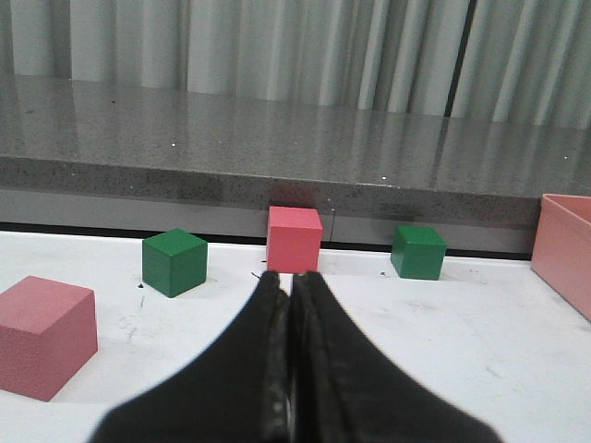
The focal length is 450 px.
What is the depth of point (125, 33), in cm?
110.3
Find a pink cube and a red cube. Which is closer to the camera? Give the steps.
Pink cube: pixel (42, 333), depth ≈ 30.8 cm
Red cube: pixel (294, 239), depth ≈ 51.2 cm
Depths: 30.8 < 51.2
Closer: pink cube
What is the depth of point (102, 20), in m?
1.08
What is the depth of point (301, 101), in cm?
119.2
